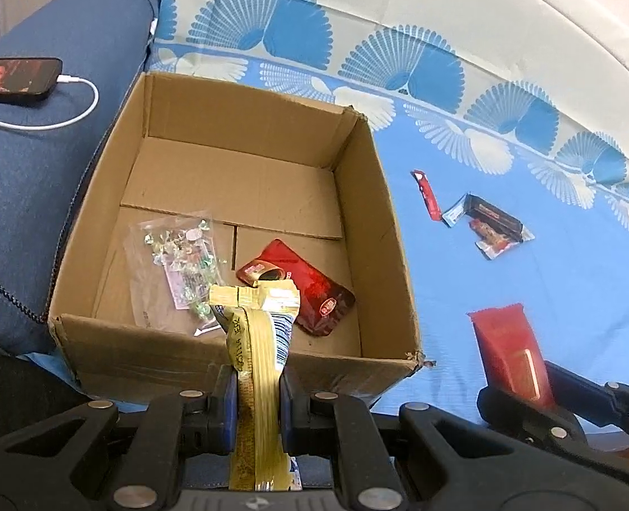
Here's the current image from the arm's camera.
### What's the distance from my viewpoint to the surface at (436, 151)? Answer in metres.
0.737 metres

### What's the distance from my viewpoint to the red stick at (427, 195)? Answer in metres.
0.648 metres

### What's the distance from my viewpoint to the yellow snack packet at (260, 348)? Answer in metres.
0.134 metres

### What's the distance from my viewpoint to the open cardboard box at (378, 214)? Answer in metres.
0.431 metres

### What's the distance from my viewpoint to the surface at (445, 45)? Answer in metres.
0.731 metres

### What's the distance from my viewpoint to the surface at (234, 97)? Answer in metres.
0.474 metres

